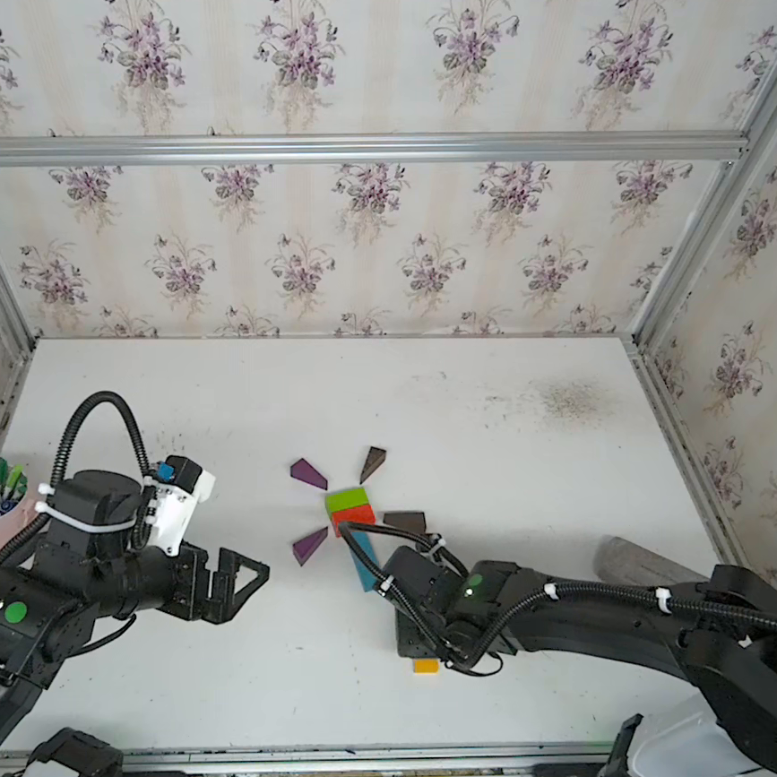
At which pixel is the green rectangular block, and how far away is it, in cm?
(347, 499), 99.9 cm
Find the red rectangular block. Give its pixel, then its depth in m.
(338, 501), 1.005 m
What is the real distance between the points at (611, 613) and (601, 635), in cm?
2.1
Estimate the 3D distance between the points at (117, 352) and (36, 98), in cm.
46.3
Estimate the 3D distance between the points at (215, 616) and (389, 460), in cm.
50.7
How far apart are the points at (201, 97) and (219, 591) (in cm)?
69.9
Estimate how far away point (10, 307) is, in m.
1.168
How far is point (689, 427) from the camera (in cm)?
116.0
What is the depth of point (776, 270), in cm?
94.8
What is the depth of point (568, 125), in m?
0.969
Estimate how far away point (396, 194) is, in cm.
105.7
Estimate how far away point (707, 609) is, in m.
0.480
